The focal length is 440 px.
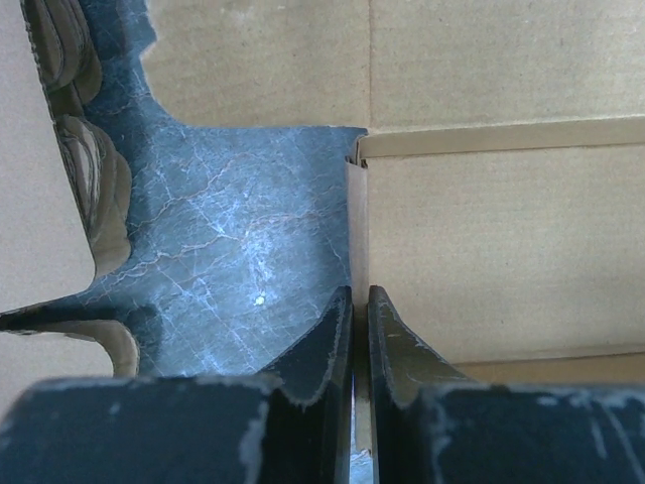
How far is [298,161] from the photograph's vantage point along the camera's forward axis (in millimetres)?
172

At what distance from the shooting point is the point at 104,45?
0.554 ft

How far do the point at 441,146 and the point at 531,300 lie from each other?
0.073 meters

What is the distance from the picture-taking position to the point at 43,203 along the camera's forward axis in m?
0.143

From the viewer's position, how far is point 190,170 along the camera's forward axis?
0.572ft

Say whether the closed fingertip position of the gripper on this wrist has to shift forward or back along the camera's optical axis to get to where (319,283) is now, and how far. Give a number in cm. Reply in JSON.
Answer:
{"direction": "forward", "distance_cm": 3.0}

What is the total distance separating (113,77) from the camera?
0.170m

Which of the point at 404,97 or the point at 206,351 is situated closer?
the point at 404,97

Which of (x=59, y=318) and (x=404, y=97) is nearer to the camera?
(x=404, y=97)

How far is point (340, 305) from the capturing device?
0.402ft

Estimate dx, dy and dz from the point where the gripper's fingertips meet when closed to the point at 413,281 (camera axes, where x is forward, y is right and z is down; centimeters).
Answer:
(2.3, 2.3, -0.3)

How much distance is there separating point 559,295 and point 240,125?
144 mm

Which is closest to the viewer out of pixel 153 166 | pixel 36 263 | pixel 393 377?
pixel 393 377

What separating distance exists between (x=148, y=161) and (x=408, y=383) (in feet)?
0.465

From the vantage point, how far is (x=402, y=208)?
0.550 ft

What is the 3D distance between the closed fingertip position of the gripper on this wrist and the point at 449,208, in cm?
5.2

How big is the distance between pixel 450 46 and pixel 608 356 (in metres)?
0.143

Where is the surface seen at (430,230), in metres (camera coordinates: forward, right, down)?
(0.168, 0.043, -0.005)

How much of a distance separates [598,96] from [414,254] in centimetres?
9.3

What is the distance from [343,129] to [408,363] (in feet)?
0.360

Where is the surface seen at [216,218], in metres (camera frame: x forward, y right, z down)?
(0.177, -0.041, -0.009)

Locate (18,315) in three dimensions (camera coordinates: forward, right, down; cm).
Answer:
(17.9, -11.6, 2.8)

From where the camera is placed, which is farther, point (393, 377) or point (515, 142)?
point (515, 142)

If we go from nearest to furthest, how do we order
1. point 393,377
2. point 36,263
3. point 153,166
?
point 393,377 → point 36,263 → point 153,166

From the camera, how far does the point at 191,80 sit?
163 mm

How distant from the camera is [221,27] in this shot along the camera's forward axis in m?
0.157

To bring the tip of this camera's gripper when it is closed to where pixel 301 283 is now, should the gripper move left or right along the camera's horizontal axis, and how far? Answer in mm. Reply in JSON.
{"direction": "left", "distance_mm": 21}
